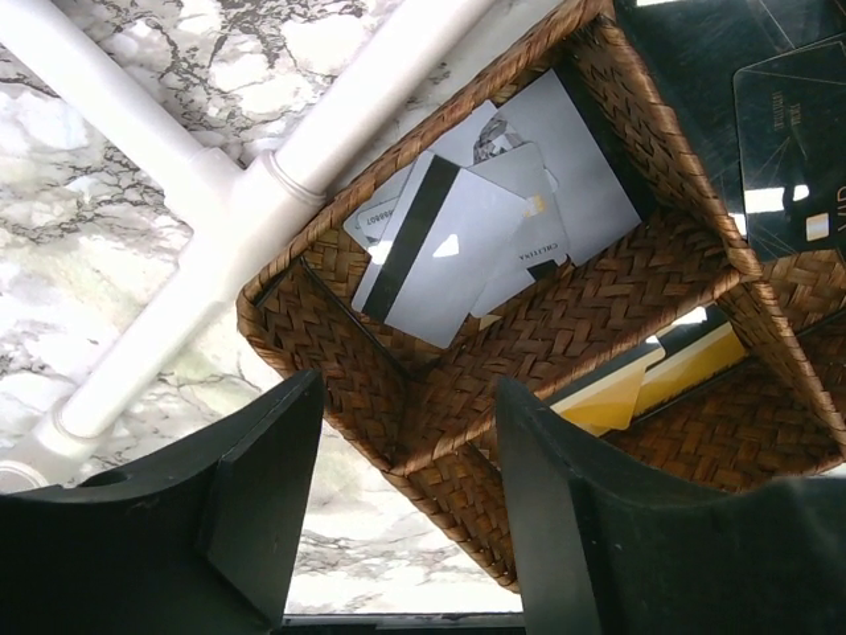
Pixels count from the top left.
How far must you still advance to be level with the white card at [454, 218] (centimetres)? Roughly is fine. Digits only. 11
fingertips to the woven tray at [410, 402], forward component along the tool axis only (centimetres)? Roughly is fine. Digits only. 5
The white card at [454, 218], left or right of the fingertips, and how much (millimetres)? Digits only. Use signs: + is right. 19
